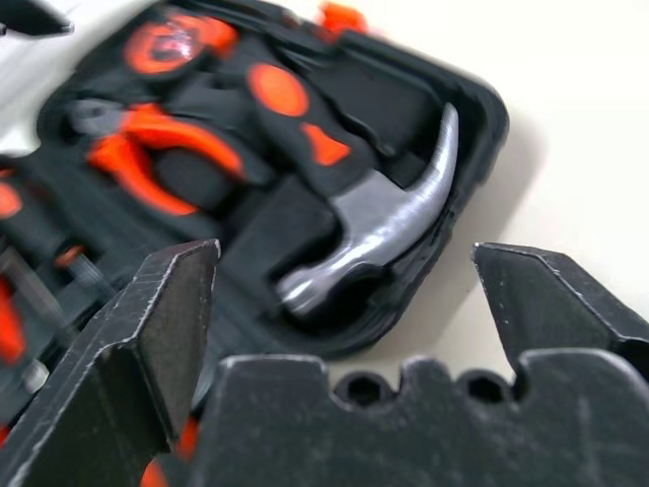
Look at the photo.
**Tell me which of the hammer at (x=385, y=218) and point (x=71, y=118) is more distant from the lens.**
Point (x=71, y=118) is further away.

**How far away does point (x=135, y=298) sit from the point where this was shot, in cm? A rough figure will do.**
It's roughly 7 cm from the lens.

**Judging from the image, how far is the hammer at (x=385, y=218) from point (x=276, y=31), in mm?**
125 mm or so.

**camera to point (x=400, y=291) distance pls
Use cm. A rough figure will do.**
Estimated at 14 cm.

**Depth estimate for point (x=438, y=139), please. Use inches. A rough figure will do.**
Around 7 in.

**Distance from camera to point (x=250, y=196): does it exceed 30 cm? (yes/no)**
no

